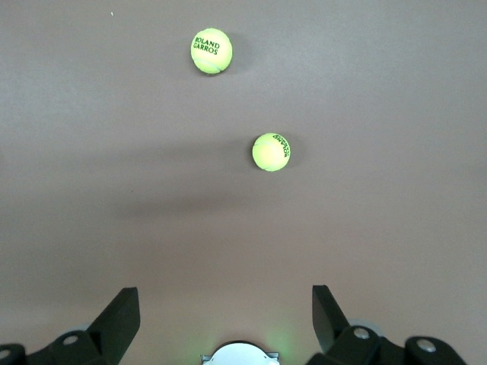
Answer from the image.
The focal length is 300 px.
Determine the lateral and vertical displacement of the end effector required to align it with the yellow tennis ball at pixel column 210, row 46 in the tool frame.
Options: 4.0 centimeters right, 23.8 centimeters down | 4.0 centimeters left, 23.8 centimeters down | 4.0 centimeters left, 23.8 centimeters up | 4.0 centimeters right, 23.8 centimeters up
4.0 centimeters left, 23.8 centimeters up
At what distance from the camera does the yellow tennis ball at pixel column 210, row 46 appear?
Options: 45.5 centimeters | 24.9 centimeters
45.5 centimeters
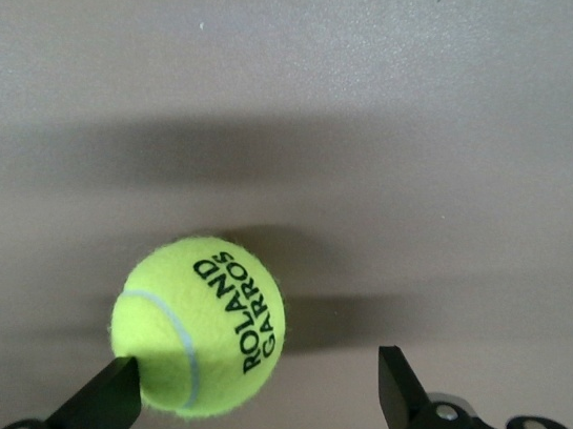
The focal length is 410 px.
Determine the lateral and vertical displacement of the end effector required to align it with the ball in the tool frame.
Options: 1.9 centimeters left, 2.8 centimeters up | 1.9 centimeters left, 2.8 centimeters down
1.9 centimeters left, 2.8 centimeters up
At what distance from the camera does the ball appear?
Options: 1.7 centimeters | 3.4 centimeters | 13.7 centimeters | 6.8 centimeters
13.7 centimeters
